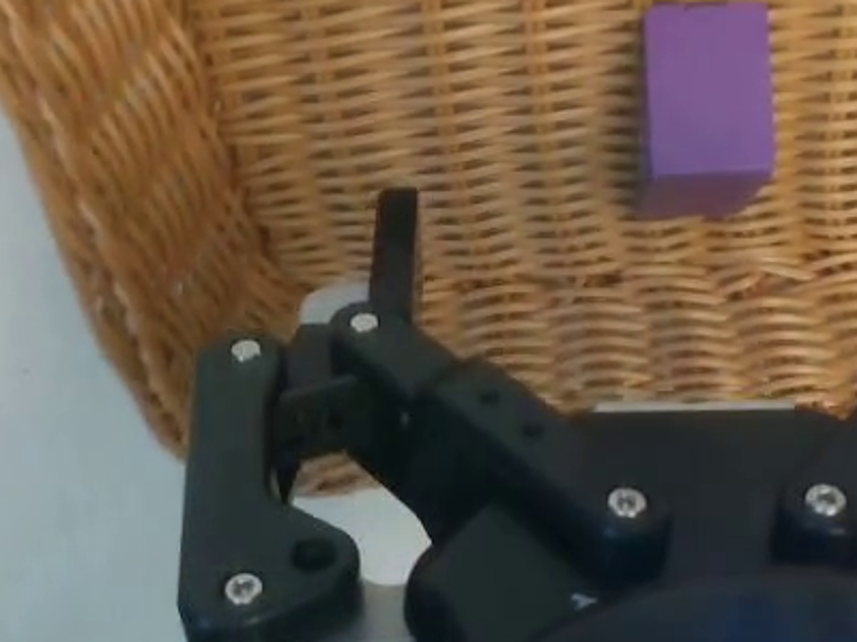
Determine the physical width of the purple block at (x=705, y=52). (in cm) 3.1 centimetres
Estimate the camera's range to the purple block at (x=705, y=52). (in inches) 12.7 inches
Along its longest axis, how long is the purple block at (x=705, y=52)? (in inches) 2.1 inches
